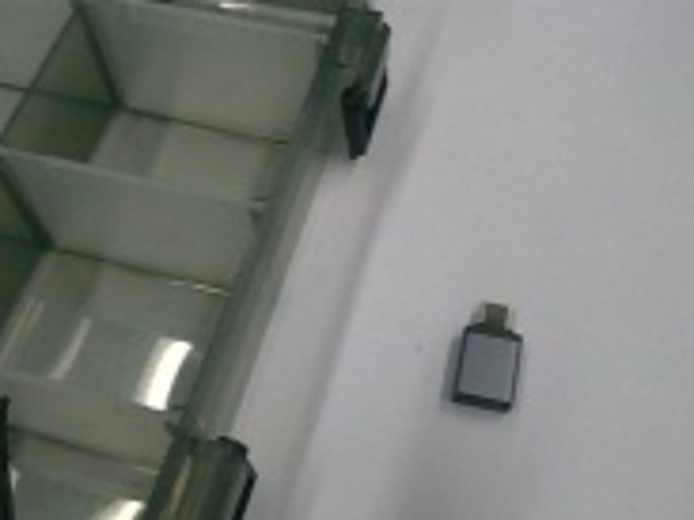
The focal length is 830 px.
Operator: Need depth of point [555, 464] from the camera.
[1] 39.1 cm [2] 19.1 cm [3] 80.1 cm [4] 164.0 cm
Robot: 2
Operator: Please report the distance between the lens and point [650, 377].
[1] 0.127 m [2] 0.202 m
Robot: 2
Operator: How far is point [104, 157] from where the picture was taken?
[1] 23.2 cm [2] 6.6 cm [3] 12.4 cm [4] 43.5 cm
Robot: 1
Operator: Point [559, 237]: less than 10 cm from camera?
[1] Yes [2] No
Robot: 2
